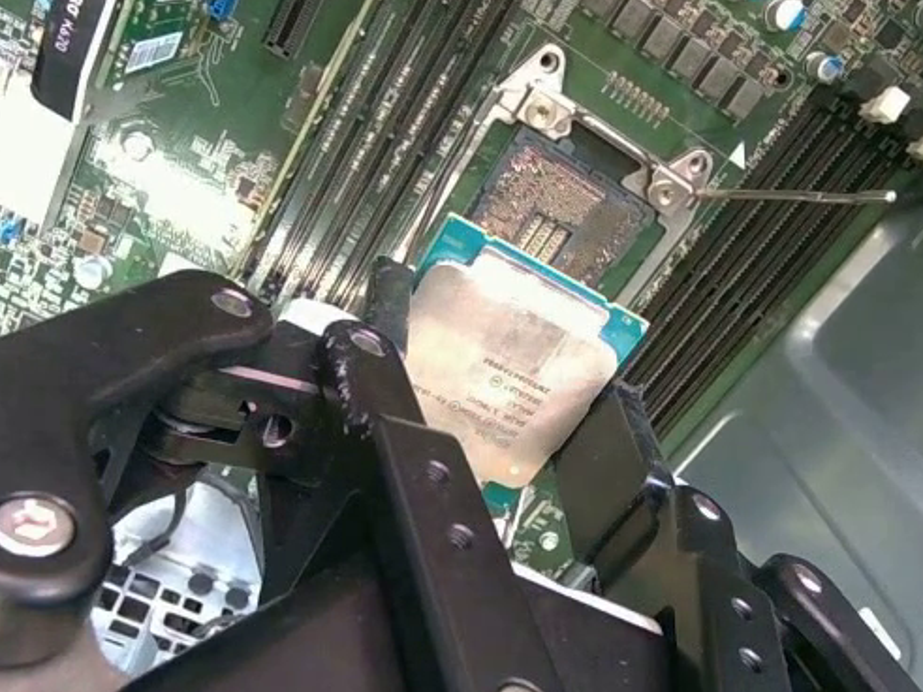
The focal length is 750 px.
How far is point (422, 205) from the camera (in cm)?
23.5
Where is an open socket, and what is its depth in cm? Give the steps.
Pixel: (564, 213)
Endpoints: (494, 170), (625, 252)
Apparent span = √((625 - 494)² + (252 - 170)²) = 155 px
Real span ≈ 5.0 cm
Distance = focal length · real span / apparent span = 750 · 5.0 / 155 = 24.2 cm
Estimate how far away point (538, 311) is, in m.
0.139
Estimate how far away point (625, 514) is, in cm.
12.5
